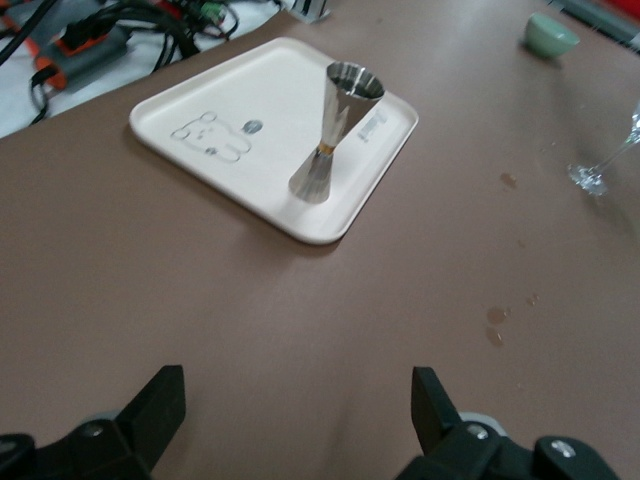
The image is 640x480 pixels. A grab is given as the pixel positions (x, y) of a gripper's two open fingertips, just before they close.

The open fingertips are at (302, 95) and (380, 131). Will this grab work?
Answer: Yes

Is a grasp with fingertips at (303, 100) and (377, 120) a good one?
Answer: Yes

